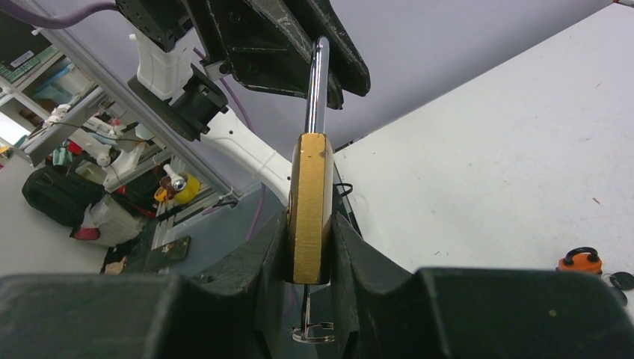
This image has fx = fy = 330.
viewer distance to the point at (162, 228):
0.98 m
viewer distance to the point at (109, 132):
1.24 m
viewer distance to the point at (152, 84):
0.44 m
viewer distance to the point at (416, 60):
0.76 m
